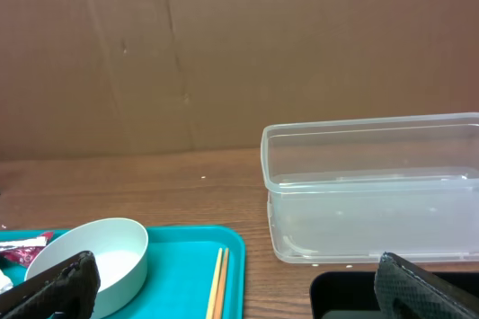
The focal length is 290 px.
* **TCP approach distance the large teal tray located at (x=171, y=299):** 0.144 m.
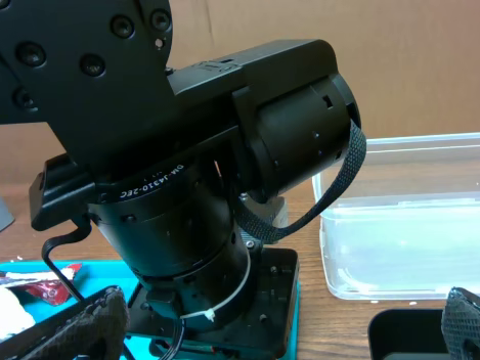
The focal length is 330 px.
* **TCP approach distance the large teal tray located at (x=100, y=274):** 0.243 m.
